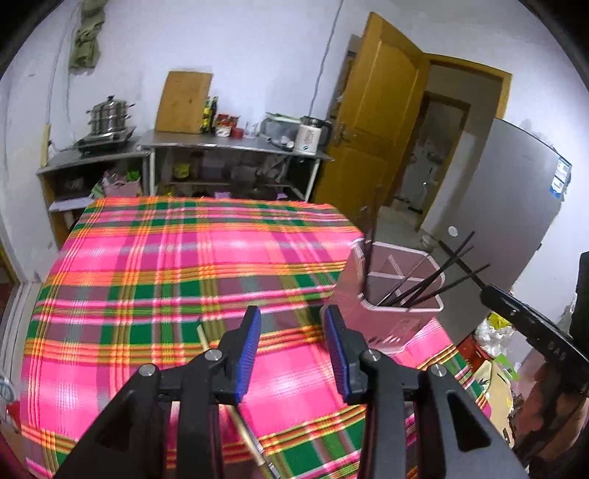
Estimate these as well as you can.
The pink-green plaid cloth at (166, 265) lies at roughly 13.6 in from the camera.
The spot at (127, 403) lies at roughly 1.8 in from the camera.
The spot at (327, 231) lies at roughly 23.2 in from the camera.
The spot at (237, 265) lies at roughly 15.3 in from the camera.
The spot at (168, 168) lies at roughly 48.8 in from the camera.
